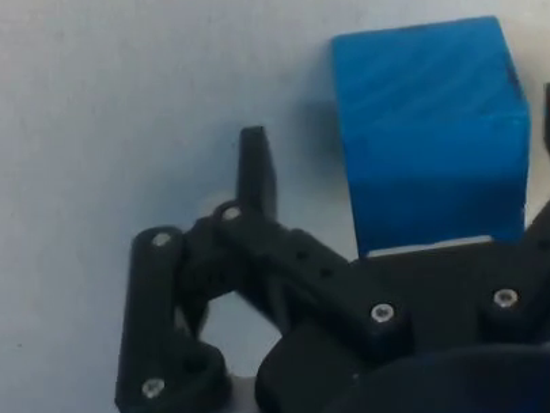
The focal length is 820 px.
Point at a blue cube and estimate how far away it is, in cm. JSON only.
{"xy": [435, 114], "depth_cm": 21.9}
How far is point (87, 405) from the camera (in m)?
0.384
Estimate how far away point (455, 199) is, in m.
0.232
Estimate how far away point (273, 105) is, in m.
0.269
